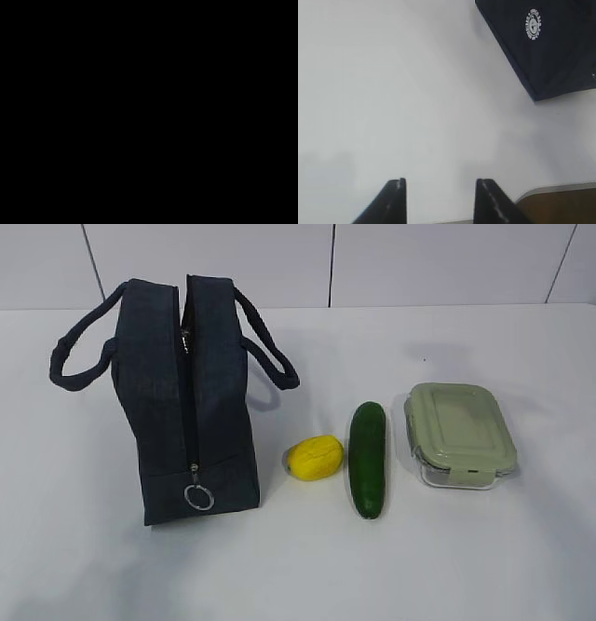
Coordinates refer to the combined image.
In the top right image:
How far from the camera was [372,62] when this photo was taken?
42.7 cm

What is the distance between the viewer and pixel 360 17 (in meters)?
0.477

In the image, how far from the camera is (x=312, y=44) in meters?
0.440

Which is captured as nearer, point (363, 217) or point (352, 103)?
point (363, 217)

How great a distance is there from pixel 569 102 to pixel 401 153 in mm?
208

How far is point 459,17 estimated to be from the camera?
0.489 metres

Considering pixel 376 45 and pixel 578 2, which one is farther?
pixel 376 45

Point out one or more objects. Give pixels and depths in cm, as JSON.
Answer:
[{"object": "small round white logo", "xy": [531, 24], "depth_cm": 36.6}, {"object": "bag", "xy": [563, 32], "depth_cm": 32.5}]

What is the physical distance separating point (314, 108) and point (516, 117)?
0.233m

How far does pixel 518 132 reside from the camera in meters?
0.376

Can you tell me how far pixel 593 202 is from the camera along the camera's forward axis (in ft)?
3.681

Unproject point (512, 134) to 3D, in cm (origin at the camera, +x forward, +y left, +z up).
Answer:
(37.3, -7.3, -2.5)

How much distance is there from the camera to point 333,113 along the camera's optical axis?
37.6 centimetres

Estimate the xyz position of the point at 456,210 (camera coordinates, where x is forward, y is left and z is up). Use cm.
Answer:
(31.8, -0.9, -9.5)

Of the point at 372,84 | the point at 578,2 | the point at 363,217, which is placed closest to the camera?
the point at 363,217

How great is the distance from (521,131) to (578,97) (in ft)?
0.298

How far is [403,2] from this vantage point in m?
0.503

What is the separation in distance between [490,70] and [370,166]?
19.6cm
